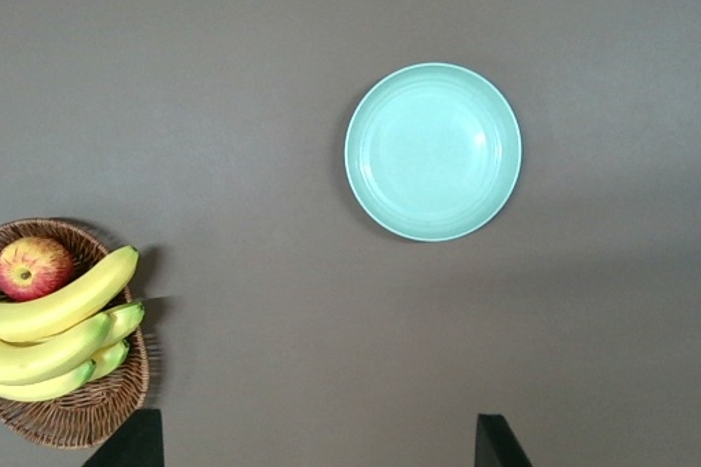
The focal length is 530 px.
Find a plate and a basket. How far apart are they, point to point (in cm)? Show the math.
Plate: at (435, 151), depth ≈ 61.7 cm
Basket: at (76, 416), depth ≈ 65.0 cm
Difference in the image plane ≈ 54.0 cm
Depth difference = 65.0 - 61.7 = 3.3 cm
Distance = sqrt(difference in the image plane^2 + depth difference^2) = sqrt(54.0^2 + 3.3^2) = 54.1 cm
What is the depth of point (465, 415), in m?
0.66
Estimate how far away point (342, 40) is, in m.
0.61
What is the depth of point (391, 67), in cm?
61.1
